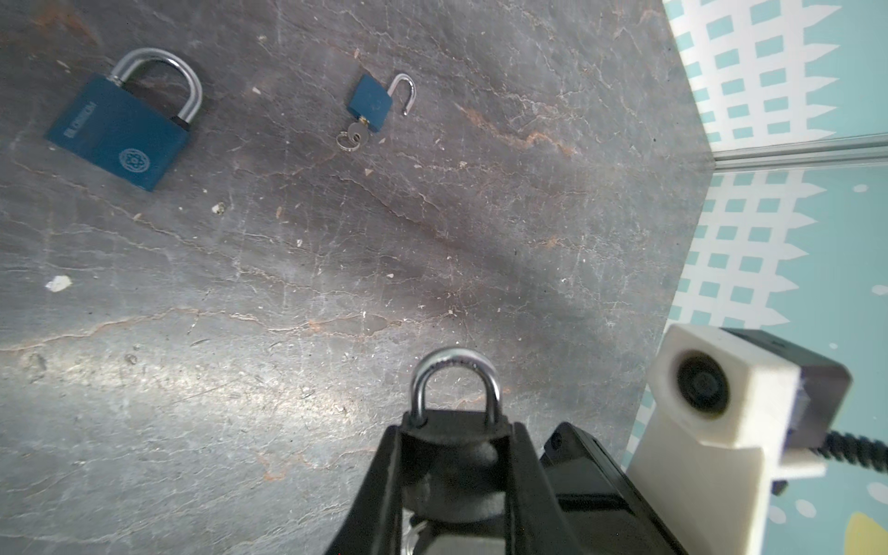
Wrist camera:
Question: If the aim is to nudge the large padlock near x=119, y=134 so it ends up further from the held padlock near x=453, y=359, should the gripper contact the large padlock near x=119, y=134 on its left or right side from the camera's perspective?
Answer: right

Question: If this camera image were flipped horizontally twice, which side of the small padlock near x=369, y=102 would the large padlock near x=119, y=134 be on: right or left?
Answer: left

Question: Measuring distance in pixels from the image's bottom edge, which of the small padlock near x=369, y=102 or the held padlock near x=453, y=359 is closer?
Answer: the held padlock

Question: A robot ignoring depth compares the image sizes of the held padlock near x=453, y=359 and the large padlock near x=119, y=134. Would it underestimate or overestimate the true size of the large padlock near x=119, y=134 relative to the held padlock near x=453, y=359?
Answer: underestimate

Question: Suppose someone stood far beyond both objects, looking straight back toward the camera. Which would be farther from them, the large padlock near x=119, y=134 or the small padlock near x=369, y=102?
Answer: the large padlock

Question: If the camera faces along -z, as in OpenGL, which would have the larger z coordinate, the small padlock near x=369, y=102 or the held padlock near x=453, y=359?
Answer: the held padlock

